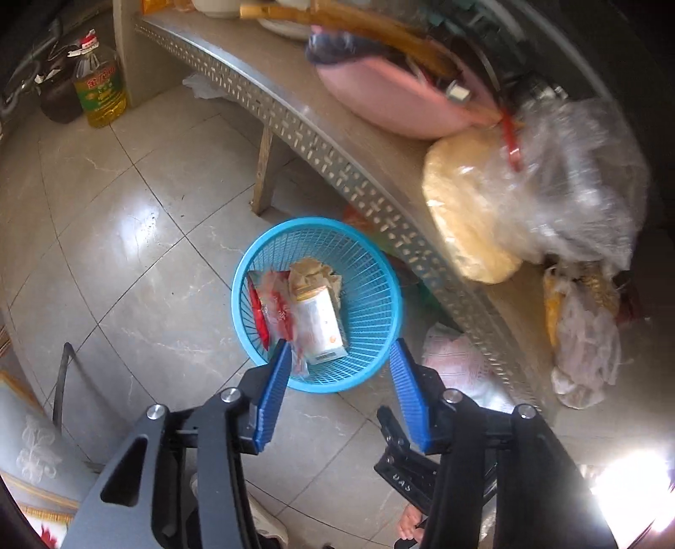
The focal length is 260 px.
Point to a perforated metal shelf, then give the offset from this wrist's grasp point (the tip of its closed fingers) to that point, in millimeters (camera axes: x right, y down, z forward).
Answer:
(295, 123), offset (-48, -218, 120)

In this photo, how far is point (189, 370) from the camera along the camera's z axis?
444 millimetres

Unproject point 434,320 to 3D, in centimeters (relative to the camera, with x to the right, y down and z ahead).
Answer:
(27.0, 10.0, 68.7)

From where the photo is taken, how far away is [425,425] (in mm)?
66

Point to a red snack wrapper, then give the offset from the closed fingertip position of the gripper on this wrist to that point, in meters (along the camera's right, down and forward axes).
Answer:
[274,308], offset (-0.090, 0.000, 0.231)

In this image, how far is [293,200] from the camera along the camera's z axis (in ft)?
2.01

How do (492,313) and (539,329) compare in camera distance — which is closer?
(492,313)

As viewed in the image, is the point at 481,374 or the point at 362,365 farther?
the point at 481,374

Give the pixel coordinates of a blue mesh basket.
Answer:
(371, 270)

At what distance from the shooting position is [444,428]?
0.209ft

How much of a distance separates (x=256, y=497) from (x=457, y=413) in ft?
1.98

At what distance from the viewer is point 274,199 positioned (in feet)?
1.96

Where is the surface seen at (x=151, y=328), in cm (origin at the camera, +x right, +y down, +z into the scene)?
(-38.8, 9.2, 43.2)

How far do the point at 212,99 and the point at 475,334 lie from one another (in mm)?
918

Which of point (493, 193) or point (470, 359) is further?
point (470, 359)

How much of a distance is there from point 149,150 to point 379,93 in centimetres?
64.8

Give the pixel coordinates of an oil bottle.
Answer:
(99, 89)

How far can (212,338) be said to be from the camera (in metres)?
0.48

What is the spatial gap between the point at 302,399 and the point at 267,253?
0.32 meters

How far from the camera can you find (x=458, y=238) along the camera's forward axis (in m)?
0.25

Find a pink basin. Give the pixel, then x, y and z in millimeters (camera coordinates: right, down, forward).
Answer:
[392,97], at (54, -183, 202)

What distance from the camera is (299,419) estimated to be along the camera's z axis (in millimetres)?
500
